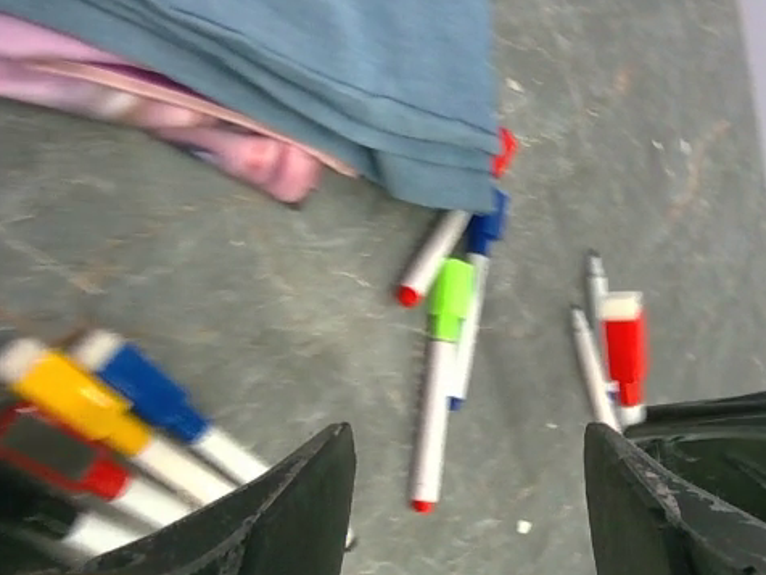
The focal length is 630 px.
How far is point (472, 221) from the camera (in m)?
0.287
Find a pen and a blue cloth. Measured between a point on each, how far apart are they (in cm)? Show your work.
Pen: at (451, 297), depth ≈ 26.7 cm
Blue cloth: at (361, 63), depth ≈ 20.2 cm
Offset across the image ≈ 7.5 cm
Depth offset = 26.7 − 20.2 = 6.5 cm
Distance = √(offset across the image² + depth offset²) = √(7.5² + 6.5²) = 9.9 cm
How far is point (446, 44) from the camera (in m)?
0.241
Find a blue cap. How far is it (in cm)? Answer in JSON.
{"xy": [486, 226], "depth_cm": 28.5}
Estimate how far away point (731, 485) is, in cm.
21.6
